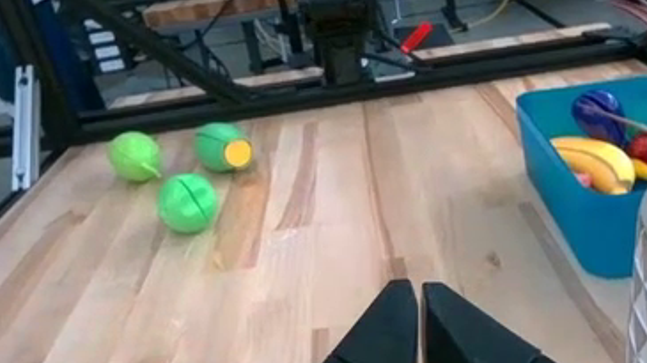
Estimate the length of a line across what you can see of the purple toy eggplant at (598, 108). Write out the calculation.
True size ≈ 4.1 cm
Edges: (598, 91), (598, 139)
Apparent size = 139 − 91 = 48 px
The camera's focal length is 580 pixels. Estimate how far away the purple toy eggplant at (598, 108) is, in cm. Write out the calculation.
Depth = focal length × true size ÷ apparent size = 580 × 4.1 ÷ 48 = 49.5 cm
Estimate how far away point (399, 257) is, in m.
0.42
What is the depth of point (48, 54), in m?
0.68
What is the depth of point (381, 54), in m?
0.79
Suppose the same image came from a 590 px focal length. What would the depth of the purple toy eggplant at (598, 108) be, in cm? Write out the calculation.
Depth = focal length × true size ÷ apparent size = 590 × 4.1 ÷ 48 = 50.4 cm
